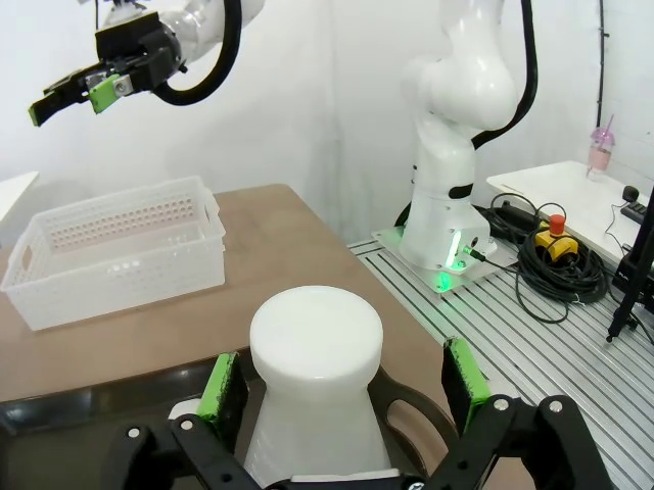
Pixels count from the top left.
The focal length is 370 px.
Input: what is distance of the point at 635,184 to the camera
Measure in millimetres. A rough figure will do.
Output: 1828 millimetres
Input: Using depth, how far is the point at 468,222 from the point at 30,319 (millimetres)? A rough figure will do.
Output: 739 millimetres
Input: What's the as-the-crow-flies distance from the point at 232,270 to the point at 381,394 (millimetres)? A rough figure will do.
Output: 248 millimetres
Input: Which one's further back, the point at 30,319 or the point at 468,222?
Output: the point at 468,222
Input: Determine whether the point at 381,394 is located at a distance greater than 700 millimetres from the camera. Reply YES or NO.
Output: NO
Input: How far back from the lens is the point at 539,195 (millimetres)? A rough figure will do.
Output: 948 millimetres
